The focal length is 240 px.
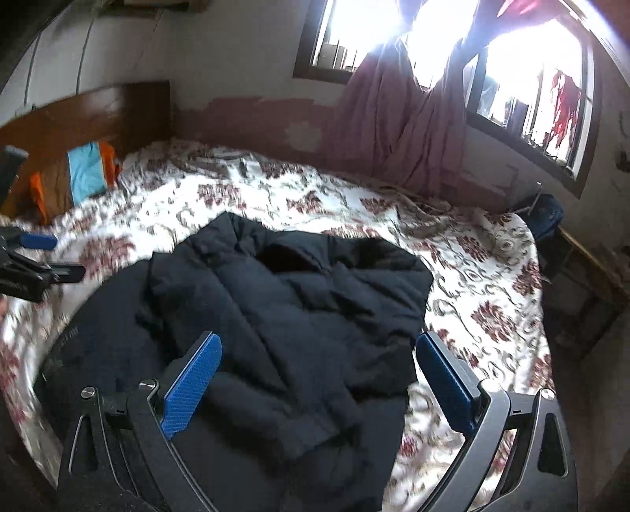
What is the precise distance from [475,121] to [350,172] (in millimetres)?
693

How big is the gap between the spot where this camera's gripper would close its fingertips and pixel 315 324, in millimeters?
192

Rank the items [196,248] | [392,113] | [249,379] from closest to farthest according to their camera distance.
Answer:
[249,379], [196,248], [392,113]

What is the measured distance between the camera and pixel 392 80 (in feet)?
2.61

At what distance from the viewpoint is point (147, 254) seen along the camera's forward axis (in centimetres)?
42.8

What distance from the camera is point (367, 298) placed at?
355 mm

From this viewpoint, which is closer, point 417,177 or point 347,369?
point 347,369

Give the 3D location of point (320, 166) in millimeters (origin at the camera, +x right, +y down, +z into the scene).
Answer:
(16, -498, 1143)

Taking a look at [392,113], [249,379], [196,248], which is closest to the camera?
[249,379]

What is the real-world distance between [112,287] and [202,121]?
129.3cm

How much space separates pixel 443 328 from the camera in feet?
1.57

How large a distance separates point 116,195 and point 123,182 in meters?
0.14

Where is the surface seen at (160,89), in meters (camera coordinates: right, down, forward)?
(-1.073, -1.208, 1.043)

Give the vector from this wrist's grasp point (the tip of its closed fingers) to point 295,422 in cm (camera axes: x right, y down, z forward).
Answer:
(-2.4, 12.2, 8.0)

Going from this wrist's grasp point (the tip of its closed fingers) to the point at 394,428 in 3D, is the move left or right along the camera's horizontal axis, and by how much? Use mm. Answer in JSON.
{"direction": "right", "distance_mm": 92}

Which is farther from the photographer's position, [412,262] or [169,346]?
[412,262]

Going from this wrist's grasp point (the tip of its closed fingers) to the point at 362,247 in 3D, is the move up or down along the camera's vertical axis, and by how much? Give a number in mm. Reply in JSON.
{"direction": "up", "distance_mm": 71}

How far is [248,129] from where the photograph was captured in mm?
1134

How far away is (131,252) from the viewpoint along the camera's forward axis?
412 mm

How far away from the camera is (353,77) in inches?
33.11

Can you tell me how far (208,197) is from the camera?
2.108 feet

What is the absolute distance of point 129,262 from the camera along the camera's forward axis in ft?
1.28

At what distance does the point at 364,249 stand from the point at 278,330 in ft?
0.78

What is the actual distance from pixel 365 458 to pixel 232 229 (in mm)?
508

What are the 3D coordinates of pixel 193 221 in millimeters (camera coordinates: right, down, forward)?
(-316, -115, 554)

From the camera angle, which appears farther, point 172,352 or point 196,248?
point 196,248

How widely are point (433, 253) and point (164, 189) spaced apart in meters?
0.88
